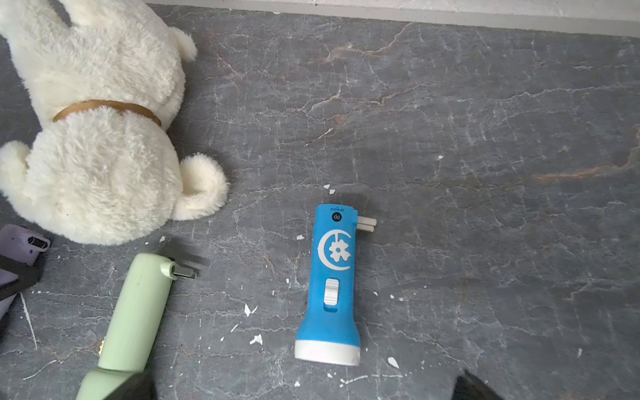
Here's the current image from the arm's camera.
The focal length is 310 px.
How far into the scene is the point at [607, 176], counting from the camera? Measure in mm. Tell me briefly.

In camera coordinates, the point at [607, 176] has a depth of 276 millimetres.

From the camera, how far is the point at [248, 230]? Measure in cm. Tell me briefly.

The point at [248, 230] appears at a camera distance of 29.0 centimetres.

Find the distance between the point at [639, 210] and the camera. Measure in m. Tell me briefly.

The range from the camera to the point at [639, 210] is 0.264 metres.

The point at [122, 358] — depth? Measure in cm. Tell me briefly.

From the lens, the point at [122, 358] is about 22.7 centimetres away.

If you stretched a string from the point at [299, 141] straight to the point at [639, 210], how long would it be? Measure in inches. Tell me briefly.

The distance of the point at [299, 141] from the point at [639, 210] is about 11.7 inches.

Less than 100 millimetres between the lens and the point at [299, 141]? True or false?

False.

